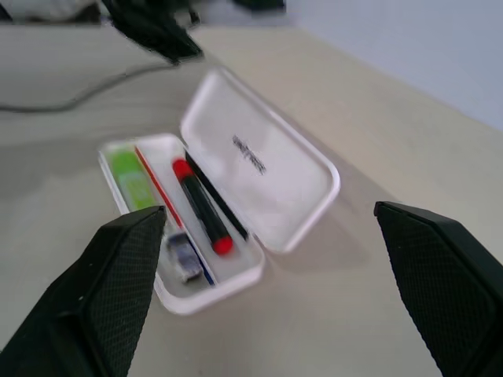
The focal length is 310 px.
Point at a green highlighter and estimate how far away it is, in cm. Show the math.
Position in the image: (131, 180)
Opposite edges: (118, 186), (145, 173)
Apparent size = √((145 - 118)² + (186 - 173)²) = 30 px
True size ≈ 2.9 cm
Depth = focal length · true size / apparent size = 310 · 2.9 / 30 = 30.0 cm
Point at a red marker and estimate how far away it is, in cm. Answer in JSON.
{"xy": [200, 202], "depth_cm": 29.2}
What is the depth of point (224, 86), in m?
0.335
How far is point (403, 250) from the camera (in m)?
0.085
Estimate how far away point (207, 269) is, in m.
0.248
